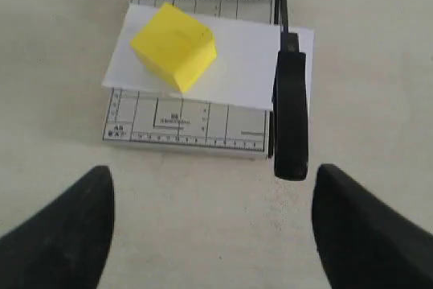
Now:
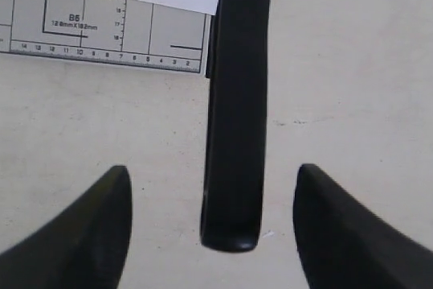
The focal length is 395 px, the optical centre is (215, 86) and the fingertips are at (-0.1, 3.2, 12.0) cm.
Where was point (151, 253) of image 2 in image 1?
out of view
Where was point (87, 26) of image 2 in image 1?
[183, 122]
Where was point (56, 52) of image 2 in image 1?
[161, 139]
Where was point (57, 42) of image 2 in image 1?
[162, 132]
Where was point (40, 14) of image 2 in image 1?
[152, 115]
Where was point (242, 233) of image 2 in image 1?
[296, 166]
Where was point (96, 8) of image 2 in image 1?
[190, 110]
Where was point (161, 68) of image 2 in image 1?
[234, 148]
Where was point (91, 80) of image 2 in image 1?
[181, 166]
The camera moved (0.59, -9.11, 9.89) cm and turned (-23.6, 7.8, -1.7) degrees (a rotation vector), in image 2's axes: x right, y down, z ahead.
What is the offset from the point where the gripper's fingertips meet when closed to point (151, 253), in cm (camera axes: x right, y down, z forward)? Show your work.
In image 1: out of view, so can't triangulate
Estimated depth ≈ 34.6 cm
Right of the camera = (x − centre x) × depth ÷ focal length = (151 − 215) × 34.6 ÷ 395 = -5.6 cm
Down from the camera = (y − centre y) × depth ÷ focal length = (253 − 86) × 34.6 ÷ 395 = 14.6 cm
Offset = (right, down, depth) − fingertips = (-5.6, 14.6, 34.6) − (-0.1, 3.2, 12.0) = (-5.5, 11.4, 22.6) cm
Between the fingers? no
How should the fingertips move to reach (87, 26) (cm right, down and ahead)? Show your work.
In image 1: (183, 122)
Lens distortion: small
Without the rotation = (183, 122) rotated by (23.6, -7.8, 1.7) degrees = (126, -49)
Disparity in y = -49 − 26 = -75 px
Pixels from centre = -49 − 86 = -135 px
Depth = (focal length × move down − pixels from centre × move ahead) ÷ disparity = (395 × (-9.11) − (-135) × 9.89) ÷ (-75) = (-3598.45 − (-1335.15)) ÷ (-75) = -2263.3 ÷ (-75) = 30.2 cm
Right of the camera = (x − centre x) × depth ÷ focal length = (87 − 215) × 30.2 ÷ 395 = -9.8 cm
Down from the camera = (y − centre y) × depth ÷ focal length = (26 − 86) × 30.2 ÷ 395 = -4.6 cm
Offset = (right, down, depth) − fingertips = (-9.8, -4.6, 30.2) − (-0.1, 3.2, 12.0) = (-9.7, -7.8, 18.2) cm
Between the fingers? no
